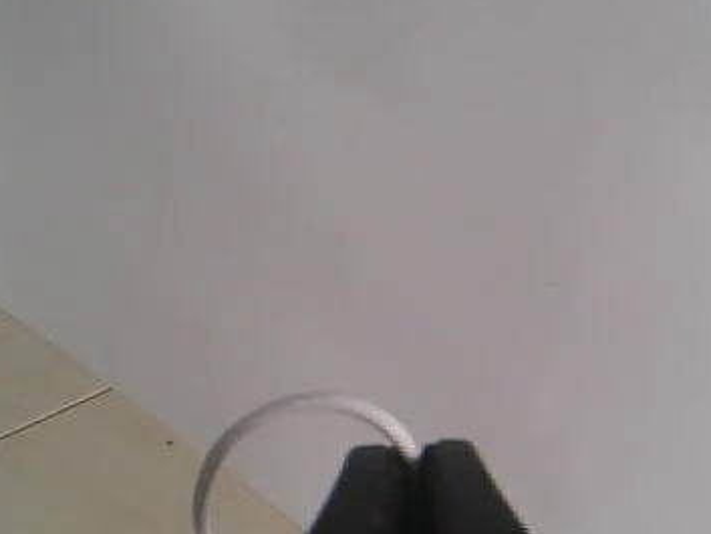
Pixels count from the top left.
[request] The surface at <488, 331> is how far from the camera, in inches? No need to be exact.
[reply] Maybe 26 inches.
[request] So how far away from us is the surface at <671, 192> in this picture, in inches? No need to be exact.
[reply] The camera is 21 inches from the surface at <671, 192>.
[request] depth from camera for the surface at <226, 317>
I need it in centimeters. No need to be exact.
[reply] Somewhere near 88 centimeters.
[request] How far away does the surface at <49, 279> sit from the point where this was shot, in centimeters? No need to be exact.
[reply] Roughly 108 centimeters.
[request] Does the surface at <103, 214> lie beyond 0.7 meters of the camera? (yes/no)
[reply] yes
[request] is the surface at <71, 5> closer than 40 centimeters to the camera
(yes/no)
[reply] no
